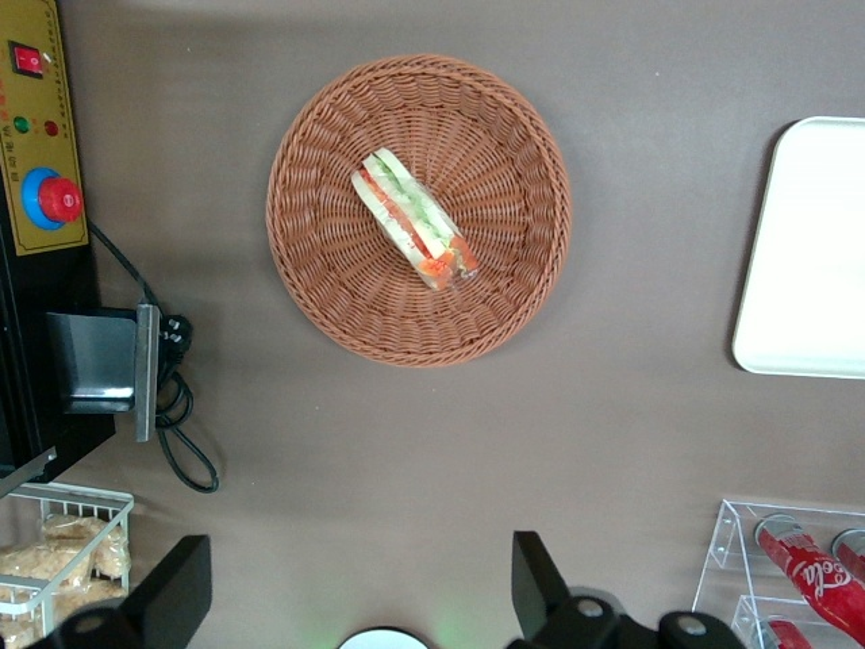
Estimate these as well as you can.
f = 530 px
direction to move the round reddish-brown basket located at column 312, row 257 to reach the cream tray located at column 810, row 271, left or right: right
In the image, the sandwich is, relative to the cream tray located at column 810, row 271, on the left.
